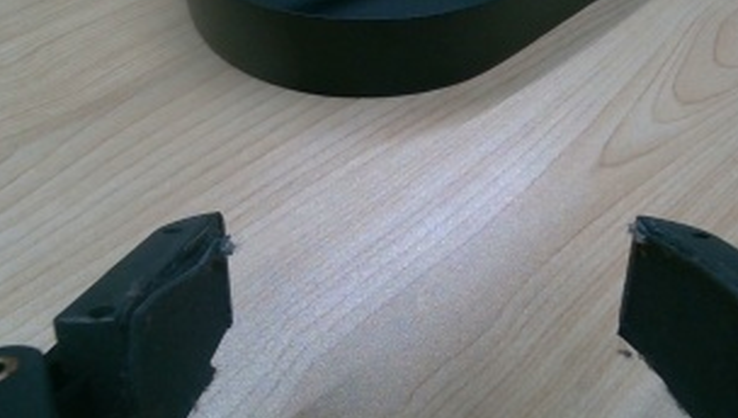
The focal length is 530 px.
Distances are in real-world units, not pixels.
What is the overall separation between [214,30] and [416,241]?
0.108m

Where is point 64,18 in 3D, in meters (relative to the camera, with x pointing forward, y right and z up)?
(0.217, -0.124, 0.078)

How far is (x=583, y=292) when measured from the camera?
14.1 cm

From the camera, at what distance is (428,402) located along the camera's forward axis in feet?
0.410

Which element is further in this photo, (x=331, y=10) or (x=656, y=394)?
(x=331, y=10)

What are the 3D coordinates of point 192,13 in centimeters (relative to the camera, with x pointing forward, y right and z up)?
(19.9, -6.6, 7.3)

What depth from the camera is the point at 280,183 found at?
0.165m

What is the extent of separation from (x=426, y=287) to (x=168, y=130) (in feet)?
0.336

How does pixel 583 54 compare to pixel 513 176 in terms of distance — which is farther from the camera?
pixel 583 54

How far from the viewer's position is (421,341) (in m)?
0.134

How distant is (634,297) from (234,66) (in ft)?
0.526

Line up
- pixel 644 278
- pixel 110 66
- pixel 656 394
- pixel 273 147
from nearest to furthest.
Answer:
1. pixel 644 278
2. pixel 656 394
3. pixel 273 147
4. pixel 110 66

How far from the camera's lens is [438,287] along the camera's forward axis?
143 millimetres

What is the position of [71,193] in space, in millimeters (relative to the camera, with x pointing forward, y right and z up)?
(163, -92, 5)

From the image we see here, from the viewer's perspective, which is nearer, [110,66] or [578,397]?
[578,397]

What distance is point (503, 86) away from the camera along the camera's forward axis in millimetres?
190

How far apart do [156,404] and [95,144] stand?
128 mm

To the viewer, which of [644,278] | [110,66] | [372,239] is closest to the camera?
[644,278]

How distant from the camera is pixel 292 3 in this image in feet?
0.718

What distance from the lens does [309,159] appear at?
0.559 feet

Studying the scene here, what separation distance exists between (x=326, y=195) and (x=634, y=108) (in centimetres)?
11.2

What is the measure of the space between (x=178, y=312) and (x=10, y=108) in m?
0.153

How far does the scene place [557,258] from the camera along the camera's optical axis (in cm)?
14.7
